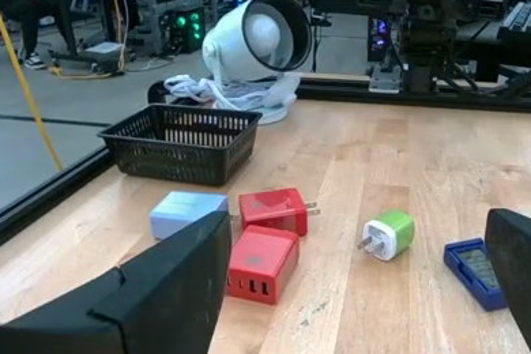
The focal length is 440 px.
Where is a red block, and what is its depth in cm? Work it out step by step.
Location: (262, 263)
Edge pixels: (255, 301), (270, 228)
Apparent size = sqrt((270 - 255)^2 + (301 - 228)^2) = 75 px
True size ≈ 5.8 cm
Depth = focal length * true size / apparent size = 440 * 5.8 / 75 = 34.0 cm
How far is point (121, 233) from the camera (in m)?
0.397
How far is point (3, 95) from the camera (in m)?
3.603
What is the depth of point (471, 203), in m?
0.445
